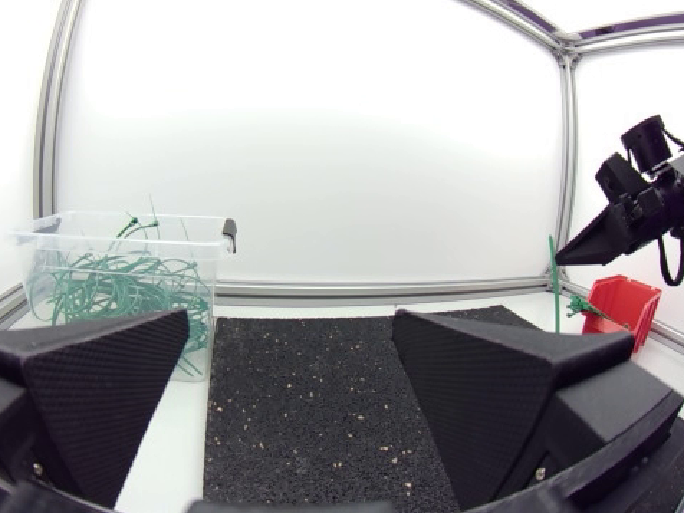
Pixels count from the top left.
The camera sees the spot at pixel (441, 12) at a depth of 59.8 cm.
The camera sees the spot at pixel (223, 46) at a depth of 49.2 cm.
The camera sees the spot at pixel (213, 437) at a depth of 24.9 cm.
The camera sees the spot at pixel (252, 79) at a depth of 52.8 cm.
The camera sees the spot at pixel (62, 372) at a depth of 3.6 cm.
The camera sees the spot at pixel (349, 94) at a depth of 59.1 cm.
